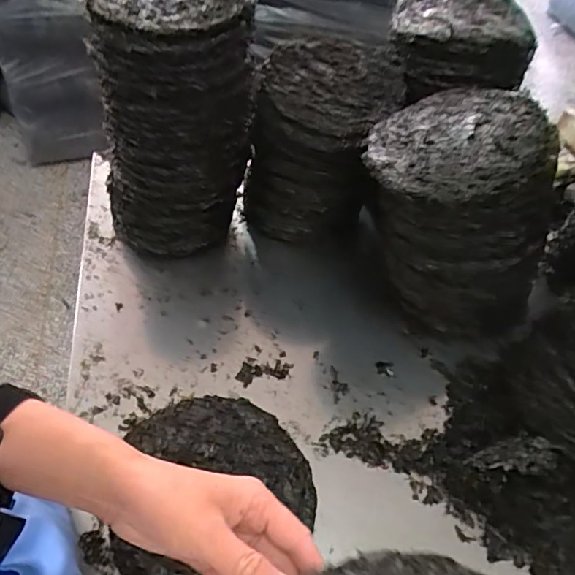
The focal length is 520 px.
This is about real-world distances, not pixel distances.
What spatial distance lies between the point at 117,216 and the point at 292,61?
1.191 ft

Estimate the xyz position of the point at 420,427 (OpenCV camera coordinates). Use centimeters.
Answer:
(17.1, 18.1, 67.9)

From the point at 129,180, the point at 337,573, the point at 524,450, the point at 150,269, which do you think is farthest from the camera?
the point at 150,269

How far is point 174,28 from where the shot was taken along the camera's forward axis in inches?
22.70

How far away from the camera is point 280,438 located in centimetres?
59.4

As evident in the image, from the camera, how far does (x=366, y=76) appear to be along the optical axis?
29.02 inches

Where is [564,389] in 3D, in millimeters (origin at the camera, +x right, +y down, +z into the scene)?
(315, 116, 604)

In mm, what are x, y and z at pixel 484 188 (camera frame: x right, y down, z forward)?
(204, -103, 547)

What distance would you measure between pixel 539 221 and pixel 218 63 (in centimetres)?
42.6

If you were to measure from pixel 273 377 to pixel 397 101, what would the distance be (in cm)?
41.5

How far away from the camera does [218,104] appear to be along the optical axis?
26.49 inches

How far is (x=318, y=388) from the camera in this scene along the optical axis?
70.8 centimetres

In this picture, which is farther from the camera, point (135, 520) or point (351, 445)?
point (351, 445)

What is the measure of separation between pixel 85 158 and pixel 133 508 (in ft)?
7.719

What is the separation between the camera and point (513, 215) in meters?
0.587

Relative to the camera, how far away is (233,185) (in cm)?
79.3

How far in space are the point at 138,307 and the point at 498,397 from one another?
0.522 metres

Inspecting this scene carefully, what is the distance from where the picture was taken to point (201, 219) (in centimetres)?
81.1

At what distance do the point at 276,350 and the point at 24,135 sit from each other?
2.173 m

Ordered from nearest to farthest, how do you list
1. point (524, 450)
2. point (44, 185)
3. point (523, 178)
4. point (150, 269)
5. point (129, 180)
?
point (523, 178)
point (524, 450)
point (129, 180)
point (150, 269)
point (44, 185)

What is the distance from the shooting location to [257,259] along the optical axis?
2.877ft

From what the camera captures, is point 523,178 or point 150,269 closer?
point 523,178

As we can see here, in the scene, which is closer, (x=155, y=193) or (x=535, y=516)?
(x=535, y=516)
